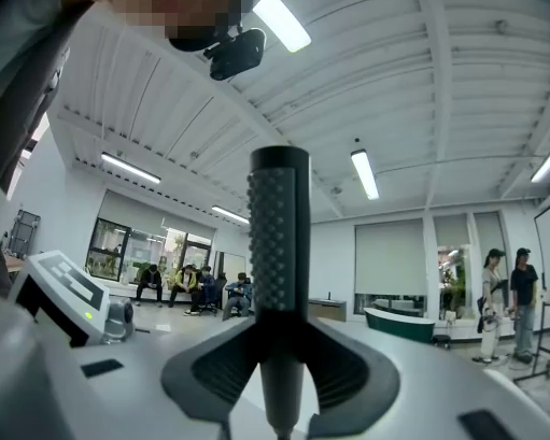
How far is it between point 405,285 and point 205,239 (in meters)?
5.487

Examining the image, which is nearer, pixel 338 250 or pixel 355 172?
pixel 355 172

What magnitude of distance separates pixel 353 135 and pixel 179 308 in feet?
16.237

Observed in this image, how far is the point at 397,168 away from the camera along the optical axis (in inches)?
73.88

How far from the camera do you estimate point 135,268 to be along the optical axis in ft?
11.305

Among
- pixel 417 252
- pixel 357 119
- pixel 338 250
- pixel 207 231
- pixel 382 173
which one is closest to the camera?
pixel 357 119

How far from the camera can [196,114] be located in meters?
1.747

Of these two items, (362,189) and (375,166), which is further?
(362,189)

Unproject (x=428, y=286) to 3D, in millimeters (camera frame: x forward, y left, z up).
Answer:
(2135, -2886, -1192)

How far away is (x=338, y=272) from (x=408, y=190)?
89.27 inches

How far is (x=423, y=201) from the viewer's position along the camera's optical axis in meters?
2.501

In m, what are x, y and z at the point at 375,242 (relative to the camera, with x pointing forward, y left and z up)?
(3.163, -2.196, -0.466)

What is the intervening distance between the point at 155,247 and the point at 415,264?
20.700ft

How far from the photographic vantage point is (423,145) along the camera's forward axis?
156.4cm

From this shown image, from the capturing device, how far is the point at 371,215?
11.090 feet

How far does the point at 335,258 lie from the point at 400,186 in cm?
210.0

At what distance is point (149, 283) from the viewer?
10.307ft

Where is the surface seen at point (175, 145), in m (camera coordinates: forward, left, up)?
(2.255, 1.543, 1.179)

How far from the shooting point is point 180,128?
1.946 m

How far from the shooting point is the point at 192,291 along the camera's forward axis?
3640 mm

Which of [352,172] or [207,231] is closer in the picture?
[352,172]

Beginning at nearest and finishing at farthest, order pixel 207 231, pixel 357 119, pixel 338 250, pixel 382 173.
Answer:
pixel 357 119, pixel 382 173, pixel 338 250, pixel 207 231

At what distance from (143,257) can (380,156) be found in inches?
221.41
